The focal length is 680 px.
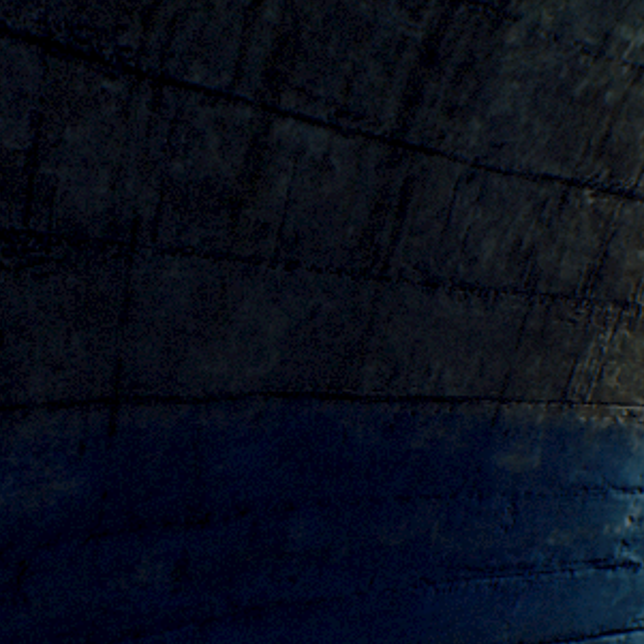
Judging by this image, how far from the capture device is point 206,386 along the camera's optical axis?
1.64 m

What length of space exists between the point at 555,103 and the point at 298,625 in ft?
5.44

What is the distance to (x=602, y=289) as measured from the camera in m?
2.45

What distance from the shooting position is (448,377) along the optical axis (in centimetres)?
218

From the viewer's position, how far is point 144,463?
157 cm

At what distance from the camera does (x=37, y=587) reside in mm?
1417

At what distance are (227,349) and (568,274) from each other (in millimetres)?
1205

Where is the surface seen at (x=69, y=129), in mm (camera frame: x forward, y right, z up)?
(1253, -474, 357)

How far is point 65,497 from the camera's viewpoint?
1.43m

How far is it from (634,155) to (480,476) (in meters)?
1.06

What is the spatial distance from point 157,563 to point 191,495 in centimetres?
20

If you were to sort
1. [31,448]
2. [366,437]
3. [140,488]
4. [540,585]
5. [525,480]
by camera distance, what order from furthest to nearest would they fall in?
[540,585] → [525,480] → [366,437] → [140,488] → [31,448]

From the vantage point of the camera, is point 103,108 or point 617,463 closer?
point 103,108

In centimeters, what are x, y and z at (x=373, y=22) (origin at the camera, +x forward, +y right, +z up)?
(166, 9, 65)

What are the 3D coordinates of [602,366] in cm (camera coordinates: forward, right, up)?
(255, 91, -17)

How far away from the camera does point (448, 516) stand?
2.34 metres

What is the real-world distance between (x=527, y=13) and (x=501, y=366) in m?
0.98

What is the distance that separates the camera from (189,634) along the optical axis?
5.89 feet

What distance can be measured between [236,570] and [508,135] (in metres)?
1.39

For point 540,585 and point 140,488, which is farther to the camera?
point 540,585

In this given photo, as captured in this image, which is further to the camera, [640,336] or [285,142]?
[640,336]

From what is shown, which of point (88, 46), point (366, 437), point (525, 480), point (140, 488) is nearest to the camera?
point (88, 46)

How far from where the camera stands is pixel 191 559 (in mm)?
1739
